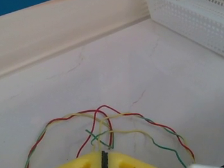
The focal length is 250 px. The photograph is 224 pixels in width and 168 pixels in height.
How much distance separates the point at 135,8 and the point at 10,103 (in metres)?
0.442

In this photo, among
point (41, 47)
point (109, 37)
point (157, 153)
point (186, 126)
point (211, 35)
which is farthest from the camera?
point (109, 37)

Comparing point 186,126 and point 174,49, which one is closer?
point 186,126

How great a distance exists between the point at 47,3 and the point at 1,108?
0.247m

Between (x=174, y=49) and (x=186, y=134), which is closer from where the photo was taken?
(x=186, y=134)

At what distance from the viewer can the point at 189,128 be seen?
448 mm

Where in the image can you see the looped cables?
(108, 113)

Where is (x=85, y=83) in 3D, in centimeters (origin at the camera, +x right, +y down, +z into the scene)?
(-5.6, -0.1, 53.6)

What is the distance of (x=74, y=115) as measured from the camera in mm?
471

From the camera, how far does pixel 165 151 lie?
41.7 cm

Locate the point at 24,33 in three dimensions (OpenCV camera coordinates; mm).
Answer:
(-199, -114, 559)

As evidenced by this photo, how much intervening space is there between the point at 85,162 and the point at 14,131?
406mm

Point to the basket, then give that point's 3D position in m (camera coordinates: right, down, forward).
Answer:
(223, 8), at (0.324, -0.223, 0.736)

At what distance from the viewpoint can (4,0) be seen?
0.491 meters

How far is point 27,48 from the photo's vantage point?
58.6 centimetres

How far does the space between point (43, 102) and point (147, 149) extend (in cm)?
22.1

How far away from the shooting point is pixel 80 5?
0.608m

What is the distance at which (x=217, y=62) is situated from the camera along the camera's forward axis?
0.578 m

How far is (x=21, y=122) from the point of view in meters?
0.462
